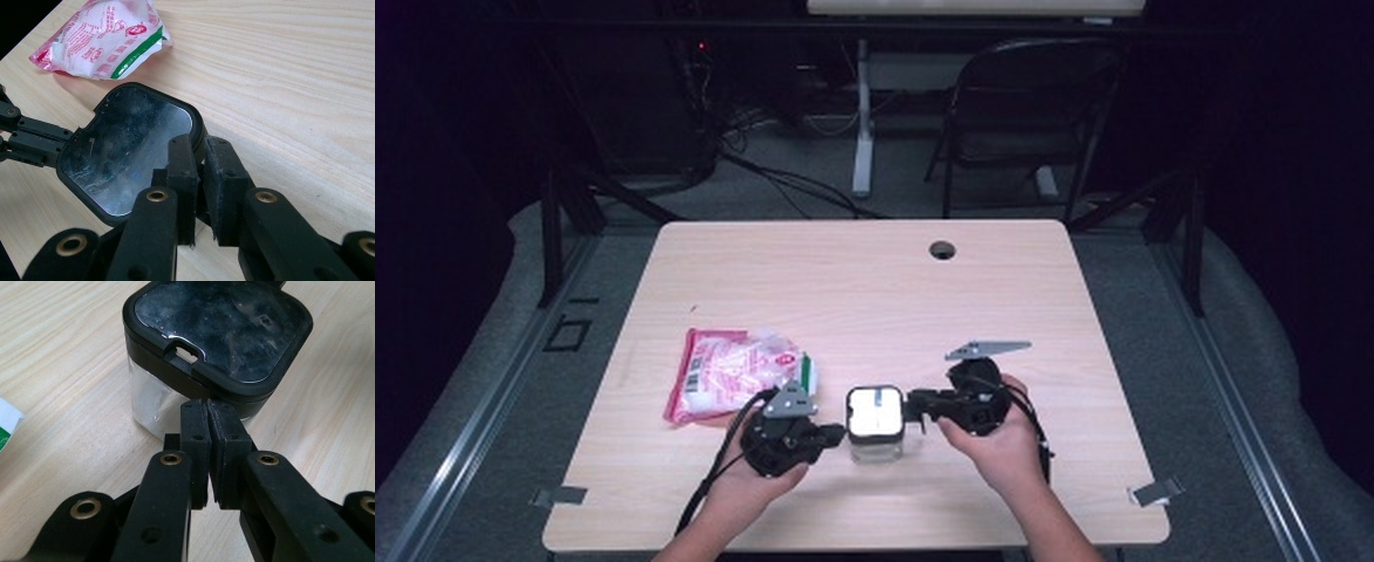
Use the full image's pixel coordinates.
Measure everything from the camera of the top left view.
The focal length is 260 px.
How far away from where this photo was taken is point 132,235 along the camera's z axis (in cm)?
5.5

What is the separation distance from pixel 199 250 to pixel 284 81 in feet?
0.522

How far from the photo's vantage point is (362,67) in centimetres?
21.2

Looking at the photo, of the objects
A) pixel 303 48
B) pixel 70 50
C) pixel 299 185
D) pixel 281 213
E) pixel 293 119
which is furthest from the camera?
pixel 70 50

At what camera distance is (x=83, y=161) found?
13.3 cm

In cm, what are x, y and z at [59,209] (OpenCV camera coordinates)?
(-12.3, 6.6, 23.7)

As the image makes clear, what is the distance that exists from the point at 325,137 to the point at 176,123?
0.131m

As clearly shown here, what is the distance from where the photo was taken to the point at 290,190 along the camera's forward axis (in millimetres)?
184

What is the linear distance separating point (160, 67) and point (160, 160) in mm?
199

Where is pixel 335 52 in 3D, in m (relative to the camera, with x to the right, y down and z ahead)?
(0.129, -0.077, 0.227)

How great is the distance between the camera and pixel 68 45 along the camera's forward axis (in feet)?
1.010

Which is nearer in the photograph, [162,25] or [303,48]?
[303,48]

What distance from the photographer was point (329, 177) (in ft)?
0.593

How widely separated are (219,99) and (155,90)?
0.106 metres

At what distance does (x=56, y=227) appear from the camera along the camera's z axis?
22.8cm

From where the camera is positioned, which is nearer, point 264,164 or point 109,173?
point 109,173

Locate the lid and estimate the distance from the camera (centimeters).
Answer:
[126, 158], 12.2 centimeters

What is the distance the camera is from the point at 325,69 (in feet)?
0.727
